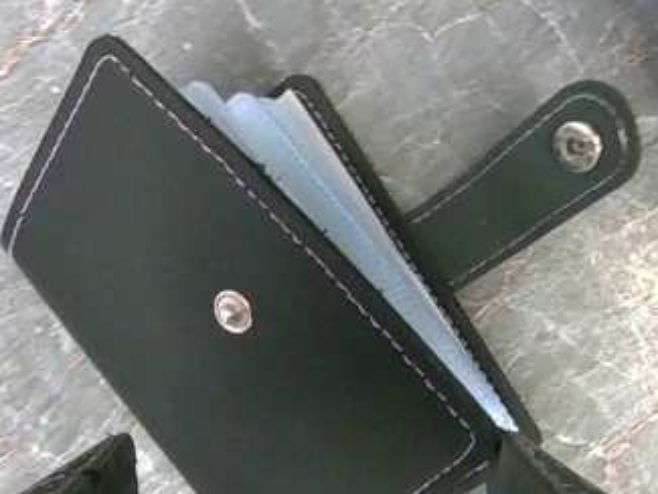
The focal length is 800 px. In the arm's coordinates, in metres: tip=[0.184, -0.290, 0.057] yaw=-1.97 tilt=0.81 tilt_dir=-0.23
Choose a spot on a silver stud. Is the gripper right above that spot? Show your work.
Silver stud: at (235, 312)
Going straight down, the gripper lands at: (313, 456)
Gap right in the picture ~ -0.015 m
Gap up in the picture ~ 0.027 m
Picture right, in the arm's axes = (cos(yaw), sin(yaw)) = (cos(-1.97), sin(-1.97)) = (-0.389, -0.921)
Picture up, in the arm's axes = (-sin(yaw), cos(yaw)) = (0.921, -0.389)
Move = gap right * picture right + gap up * picture up = -0.015 * (-0.389, -0.921) + 0.027 * (0.921, -0.389) = (0.031, 0.003) m
New position = tip + move = (0.184, -0.290) + (0.031, 0.003) = (0.215, -0.287) m
Length of the move = sqrt(0.031**2 + 0.003**2) = 0.031 m
Lined up (within 0.02 m)? 0.031 >= 0.02, so no
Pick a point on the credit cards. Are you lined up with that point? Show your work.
Credit cards: at (359, 223)
Going straight down, the gripper lands at: (313, 456)
Gap right in the picture ~ 0.007 m
Gap up in the picture ~ 0.046 m
Picture right, in the arm's axes = (cos(yaw), sin(yaw)) = (cos(-1.97), sin(-1.97)) = (-0.389, -0.921)
Picture up, in the arm's axes = (-sin(yaw), cos(yaw)) = (0.921, -0.389)
Move = gap right * picture right + gap up * picture up = 0.007 * (-0.389, -0.921) + 0.046 * (0.921, -0.389) = (0.040, -0.024) m
New position = tip + move = (0.184, -0.290) + (0.040, -0.024) = (0.224, -0.314) m
Length of the move = sqrt(0.040**2 + (-0.024)**2) = 0.047 m
Lined up (within 0.02 m)? 0.047 >= 0.02, so no
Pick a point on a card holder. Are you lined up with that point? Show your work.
Card holder: at (248, 395)
Going straight down, the gripper lands at: (313, 456)
Gap right in the picture ~ -0.013 m
Gap up in the picture ~ 0.011 m
Picture right, in the arm's axes = (cos(yaw), sin(yaw)) = (cos(-1.97), sin(-1.97)) = (-0.389, -0.921)
Picture up, in the arm's axes = (-sin(yaw), cos(yaw)) = (0.921, -0.389)
Move = gap right * picture right + gap up * picture up = -0.013 * (-0.389, -0.921) + 0.011 * (0.921, -0.389) = (0.015, 0.008) m
New position = tip + move = (0.184, -0.290) + (0.015, 0.008) = (0.199, -0.282) m
Length of the move = sqrt(0.015**2 + 0.008**2) = 0.017 m
Lined up (within 0.02 m)? 0.017 < 0.02, so yes
